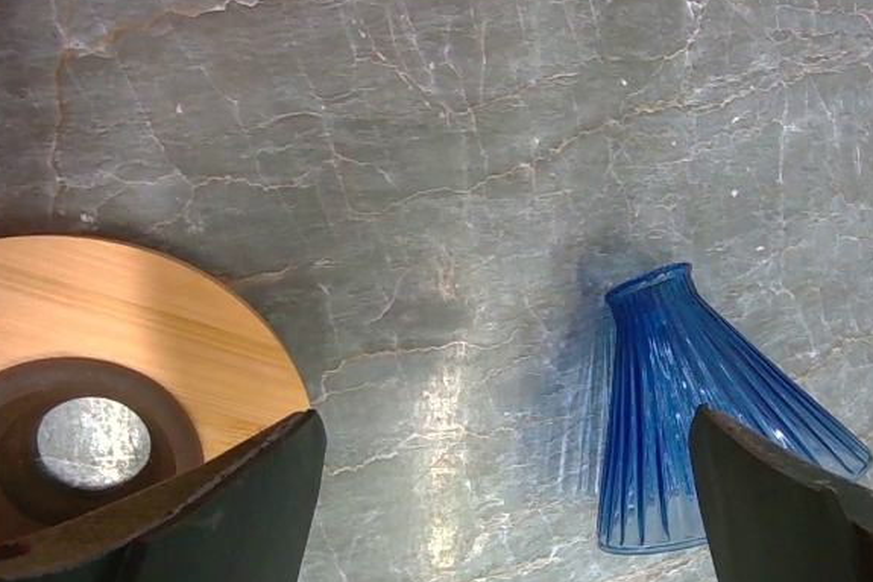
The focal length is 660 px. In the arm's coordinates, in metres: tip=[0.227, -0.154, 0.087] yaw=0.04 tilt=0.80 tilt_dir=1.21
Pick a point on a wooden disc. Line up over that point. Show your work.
Wooden disc: at (0, 304)
Spot straight below the gripper: (421, 367)
Offset right in the picture ~ -0.107 m
Offset up in the picture ~ 0.027 m
Picture right, in the arm's axes = (cos(yaw), sin(yaw)) = (cos(0.04), sin(0.04)) = (0.999, 0.040)
Picture up, in the arm's axes = (-sin(yaw), cos(yaw)) = (-0.040, 0.999)
Move = offset right * picture right + offset up * picture up = -0.107 * (0.999, 0.040) + 0.027 * (-0.040, 0.999) = (-0.108, 0.023) m
Goal = tip + move = (0.227, -0.154) + (-0.108, 0.023) = (0.119, -0.131) m
Distance to move = sqrt((-0.108)**2 + 0.023**2) = 0.110 m
Already lined up (within 0.02 m)? 0.110 >= 0.02, so no
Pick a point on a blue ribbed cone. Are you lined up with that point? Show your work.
Blue ribbed cone: at (690, 365)
Spot straight below the gripper: (421, 367)
Offset right in the picture ~ 0.079 m
Offset up in the picture ~ 0.003 m
Picture right, in the arm's axes = (cos(yaw), sin(yaw)) = (cos(0.04), sin(0.04)) = (0.999, 0.040)
Picture up, in the arm's axes = (-sin(yaw), cos(yaw)) = (-0.040, 0.999)
Move = offset right * picture right + offset up * picture up = 0.079 * (0.999, 0.040) + 0.003 * (-0.040, 0.999) = (0.079, 0.006) m
Goal = tip + move = (0.227, -0.154) + (0.079, 0.006) = (0.306, -0.148) m
Distance to move = sqrt(0.079**2 + 0.006**2) = 0.079 m
Lined up (within 0.02 m)? 0.079 >= 0.02, so no
